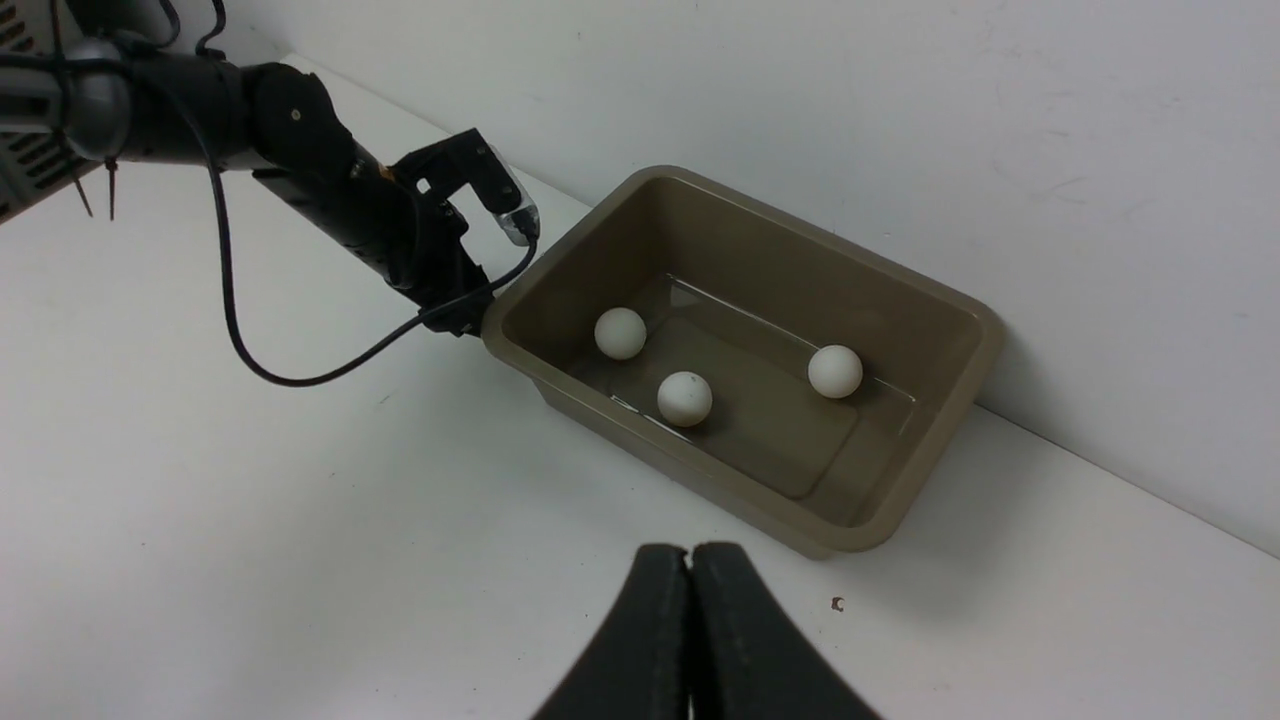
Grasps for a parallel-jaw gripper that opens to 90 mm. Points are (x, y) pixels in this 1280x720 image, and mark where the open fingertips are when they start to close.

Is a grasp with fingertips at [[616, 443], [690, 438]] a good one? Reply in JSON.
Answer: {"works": false, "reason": "slips"}

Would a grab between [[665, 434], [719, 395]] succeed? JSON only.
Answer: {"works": true}

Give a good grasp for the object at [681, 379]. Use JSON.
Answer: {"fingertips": [[644, 406], [722, 411]]}

